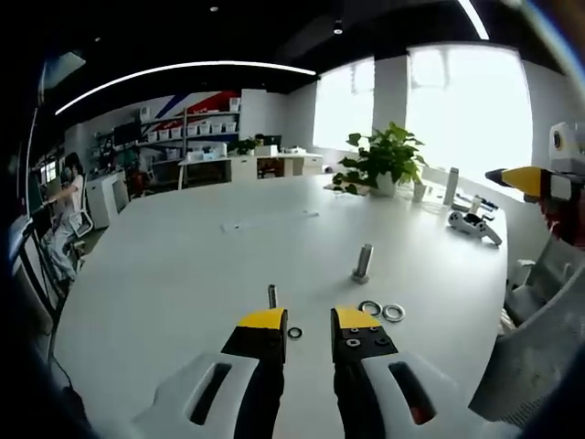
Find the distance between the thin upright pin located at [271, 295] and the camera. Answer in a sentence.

That's 210mm.

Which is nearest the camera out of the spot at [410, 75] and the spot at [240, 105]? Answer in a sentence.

The closer one is the spot at [410, 75].

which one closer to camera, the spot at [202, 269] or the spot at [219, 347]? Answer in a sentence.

Pretty sure it's the spot at [219, 347].

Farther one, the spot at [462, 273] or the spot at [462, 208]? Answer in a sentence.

It's the spot at [462, 208].

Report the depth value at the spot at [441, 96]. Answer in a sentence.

It's roughly 1572mm from the lens.

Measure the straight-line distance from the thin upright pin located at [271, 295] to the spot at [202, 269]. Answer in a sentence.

My estimate is 181mm.

